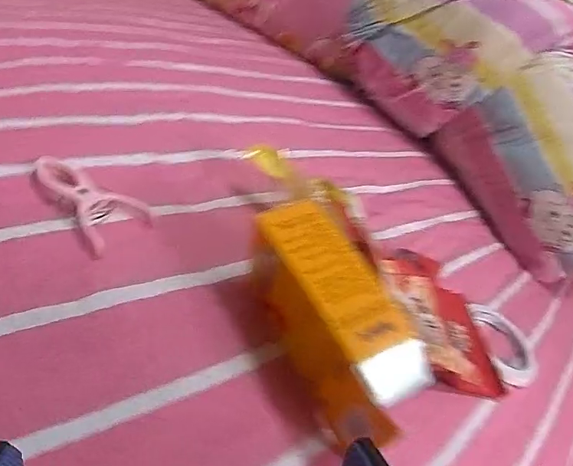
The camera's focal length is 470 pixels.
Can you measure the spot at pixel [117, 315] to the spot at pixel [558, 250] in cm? 64.3
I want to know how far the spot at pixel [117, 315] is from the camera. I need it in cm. 25.3
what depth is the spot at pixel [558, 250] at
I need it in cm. 63.6
